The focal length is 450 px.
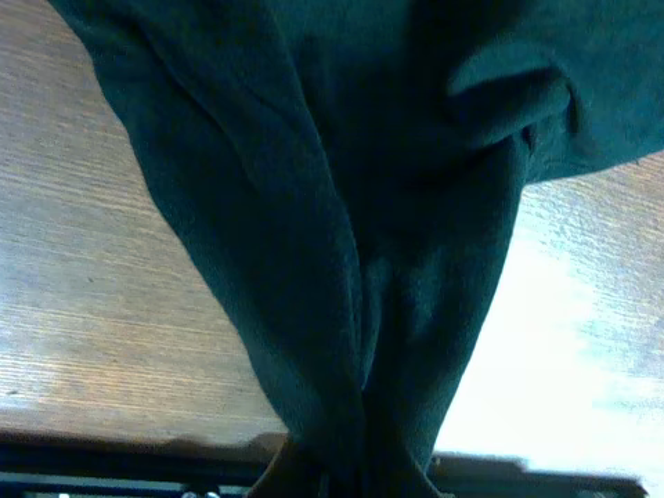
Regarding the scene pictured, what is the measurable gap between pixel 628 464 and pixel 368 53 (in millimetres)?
352

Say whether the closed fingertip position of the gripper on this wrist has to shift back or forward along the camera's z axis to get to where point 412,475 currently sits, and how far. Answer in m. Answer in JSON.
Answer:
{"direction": "back", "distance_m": 0.036}

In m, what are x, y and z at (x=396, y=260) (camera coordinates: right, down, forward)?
(0.031, 0.006, 0.215)

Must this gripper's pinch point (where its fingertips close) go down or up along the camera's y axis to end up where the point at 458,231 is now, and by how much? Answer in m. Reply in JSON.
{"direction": "up", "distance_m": 0.043}

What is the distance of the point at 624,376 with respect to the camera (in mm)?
298

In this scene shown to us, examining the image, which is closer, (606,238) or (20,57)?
(20,57)

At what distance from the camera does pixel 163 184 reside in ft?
0.629

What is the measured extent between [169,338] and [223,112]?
129 mm

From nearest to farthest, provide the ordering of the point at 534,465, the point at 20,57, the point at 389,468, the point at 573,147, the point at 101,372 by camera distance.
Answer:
the point at 389,468 < the point at 20,57 < the point at 573,147 < the point at 101,372 < the point at 534,465

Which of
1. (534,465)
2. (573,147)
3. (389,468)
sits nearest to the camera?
(389,468)

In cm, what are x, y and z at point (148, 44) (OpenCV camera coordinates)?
(-7.4, -8.3, 18.3)

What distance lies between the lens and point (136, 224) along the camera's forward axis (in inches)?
8.69

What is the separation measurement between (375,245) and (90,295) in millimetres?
147

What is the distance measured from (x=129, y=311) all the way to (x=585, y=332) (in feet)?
0.892

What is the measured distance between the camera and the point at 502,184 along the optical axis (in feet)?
0.695

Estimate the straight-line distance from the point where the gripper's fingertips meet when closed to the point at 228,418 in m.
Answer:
0.197

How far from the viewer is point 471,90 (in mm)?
206

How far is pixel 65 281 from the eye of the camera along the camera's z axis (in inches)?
8.93

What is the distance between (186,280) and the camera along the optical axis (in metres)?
0.234

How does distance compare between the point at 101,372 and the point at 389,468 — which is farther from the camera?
the point at 101,372

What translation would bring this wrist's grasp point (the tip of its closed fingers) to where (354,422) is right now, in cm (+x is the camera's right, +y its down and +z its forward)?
(0.1, -0.5, -2.0)

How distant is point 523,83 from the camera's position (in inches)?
8.11

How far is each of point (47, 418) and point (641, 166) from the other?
0.360 meters

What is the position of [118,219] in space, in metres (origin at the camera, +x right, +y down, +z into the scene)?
(-0.103, -0.014, 0.219)

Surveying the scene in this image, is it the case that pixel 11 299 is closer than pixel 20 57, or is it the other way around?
pixel 20 57

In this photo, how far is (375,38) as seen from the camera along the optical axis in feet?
0.649

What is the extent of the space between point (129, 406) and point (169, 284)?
8.1cm
